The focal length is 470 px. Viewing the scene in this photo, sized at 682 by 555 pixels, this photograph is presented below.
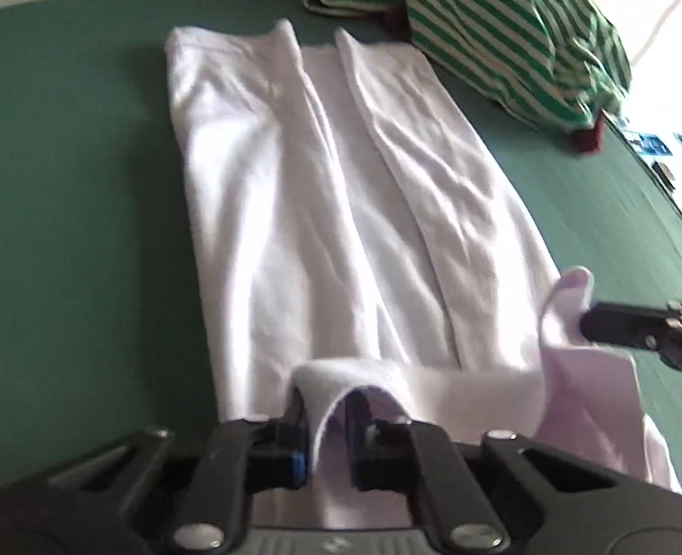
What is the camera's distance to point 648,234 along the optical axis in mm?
384

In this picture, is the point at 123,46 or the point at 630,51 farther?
the point at 630,51

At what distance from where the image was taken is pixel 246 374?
20.3cm

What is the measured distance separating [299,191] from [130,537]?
9.40 inches

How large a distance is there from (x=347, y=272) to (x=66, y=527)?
0.199 metres

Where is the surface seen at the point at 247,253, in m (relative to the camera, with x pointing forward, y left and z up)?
(0.237, 0.047, 0.012)

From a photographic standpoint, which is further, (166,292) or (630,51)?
(630,51)

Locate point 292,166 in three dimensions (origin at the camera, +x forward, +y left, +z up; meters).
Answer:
(0.290, 0.030, 0.069)

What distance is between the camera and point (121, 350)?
202 mm

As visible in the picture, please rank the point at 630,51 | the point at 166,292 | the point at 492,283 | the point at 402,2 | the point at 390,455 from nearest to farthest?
the point at 390,455 < the point at 166,292 < the point at 492,283 < the point at 402,2 < the point at 630,51

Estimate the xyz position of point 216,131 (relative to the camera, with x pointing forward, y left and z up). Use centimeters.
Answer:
(28.8, 8.0, 9.4)

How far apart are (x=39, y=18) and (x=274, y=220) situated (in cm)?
35.2

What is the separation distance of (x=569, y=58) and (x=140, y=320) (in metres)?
0.450

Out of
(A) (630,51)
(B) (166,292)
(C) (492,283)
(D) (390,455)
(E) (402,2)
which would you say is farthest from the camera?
(A) (630,51)

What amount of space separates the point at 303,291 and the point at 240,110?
6.16 inches

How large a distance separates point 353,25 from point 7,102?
1.133 ft

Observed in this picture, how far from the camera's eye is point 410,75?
1.312 ft

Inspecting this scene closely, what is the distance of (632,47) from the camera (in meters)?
0.725

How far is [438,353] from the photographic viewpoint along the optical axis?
0.789 ft

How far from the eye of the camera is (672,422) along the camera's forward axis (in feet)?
0.864

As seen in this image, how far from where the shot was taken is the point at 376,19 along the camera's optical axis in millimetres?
468

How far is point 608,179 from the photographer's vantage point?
417 mm

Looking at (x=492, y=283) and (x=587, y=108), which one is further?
(x=587, y=108)
